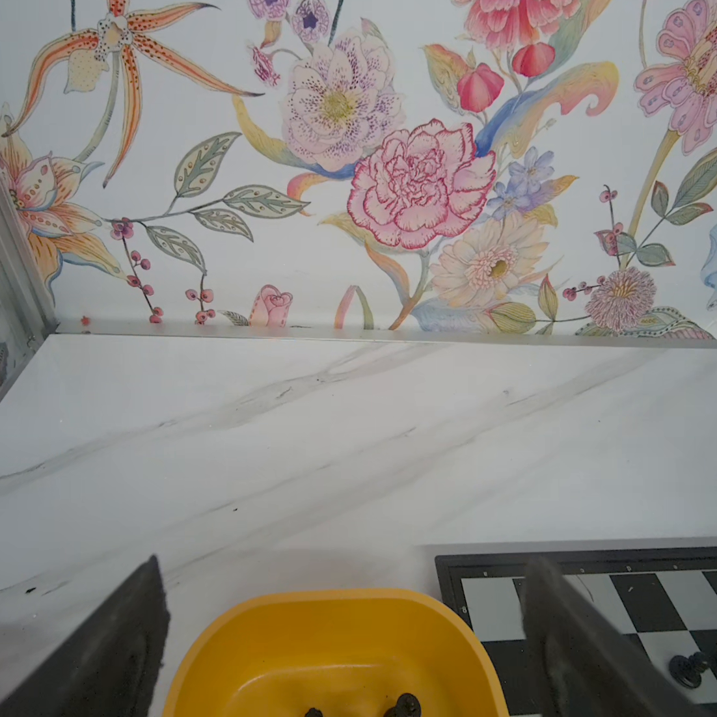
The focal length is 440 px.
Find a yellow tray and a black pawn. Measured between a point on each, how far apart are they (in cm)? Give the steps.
Yellow tray: at (332, 650), depth: about 27.0 cm
Black pawn: at (687, 669), depth: about 26.1 cm
Gap in the image plane: about 21.3 cm
Depth gap = 27.0 - 26.1 = 0.9 cm
Total distance = sqrt(gap in the image plane^2 + depth gap^2) = sqrt(21.3^2 + 0.9^2) = 21.3 cm
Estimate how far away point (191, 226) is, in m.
0.487
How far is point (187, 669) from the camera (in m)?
0.214
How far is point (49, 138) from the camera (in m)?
0.427
